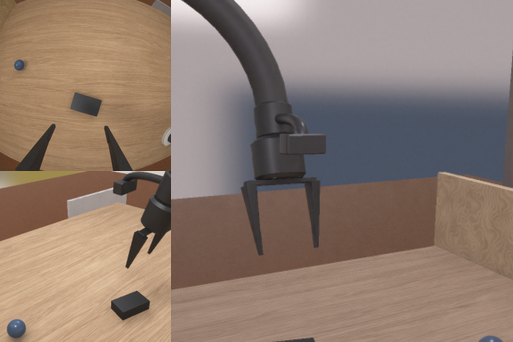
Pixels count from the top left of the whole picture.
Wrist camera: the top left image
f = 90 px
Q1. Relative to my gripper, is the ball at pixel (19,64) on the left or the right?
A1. left

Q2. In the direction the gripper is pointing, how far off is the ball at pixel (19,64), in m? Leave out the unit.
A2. 0.150

